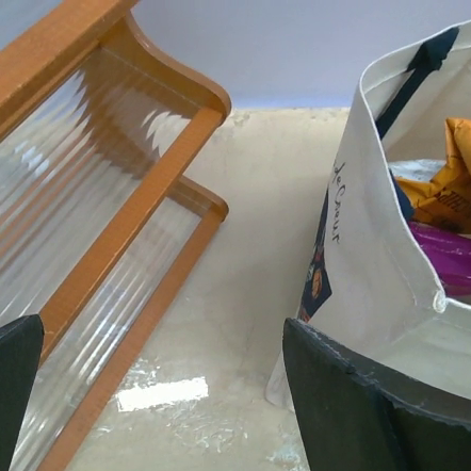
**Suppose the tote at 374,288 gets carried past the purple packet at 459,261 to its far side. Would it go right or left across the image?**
right

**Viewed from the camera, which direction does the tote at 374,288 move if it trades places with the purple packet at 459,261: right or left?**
right

